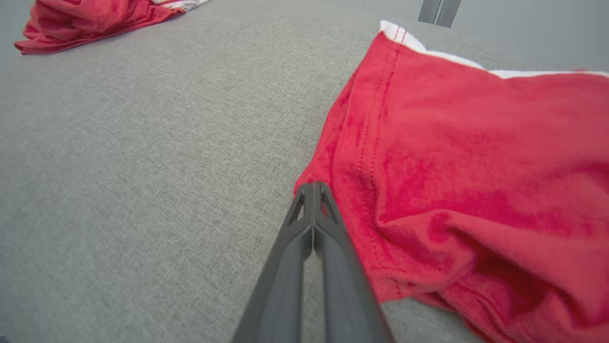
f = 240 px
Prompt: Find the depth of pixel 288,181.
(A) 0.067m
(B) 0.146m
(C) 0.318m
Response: (B)

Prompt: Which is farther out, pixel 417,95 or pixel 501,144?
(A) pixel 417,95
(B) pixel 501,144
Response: (A)

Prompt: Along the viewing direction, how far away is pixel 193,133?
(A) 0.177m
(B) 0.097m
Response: (A)

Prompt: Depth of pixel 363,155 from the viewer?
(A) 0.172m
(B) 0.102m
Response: (B)

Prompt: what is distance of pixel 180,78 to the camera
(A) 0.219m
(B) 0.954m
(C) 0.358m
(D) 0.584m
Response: (A)

